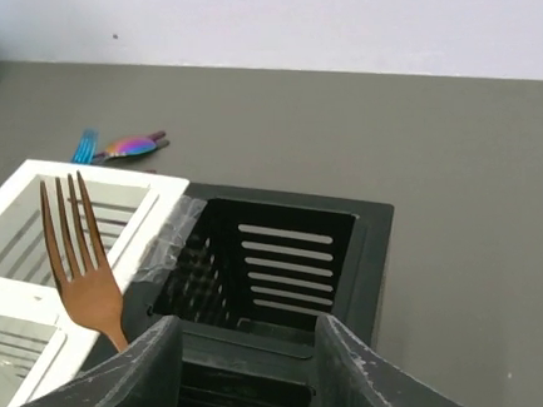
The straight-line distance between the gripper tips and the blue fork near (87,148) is 39.2 cm.
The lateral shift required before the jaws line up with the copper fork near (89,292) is 7.0 cm left.
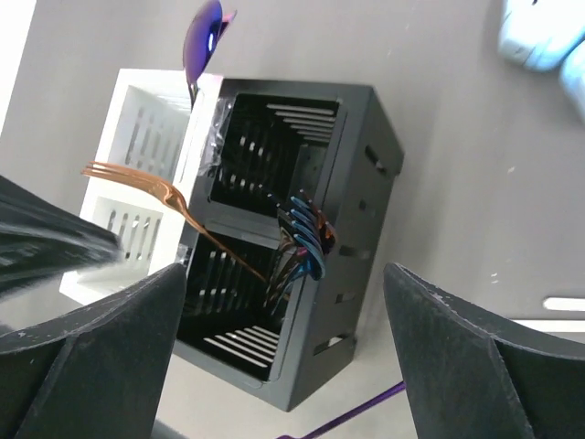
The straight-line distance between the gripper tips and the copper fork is 10.7 cm.
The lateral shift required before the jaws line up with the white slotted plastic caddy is 11.9 cm left.
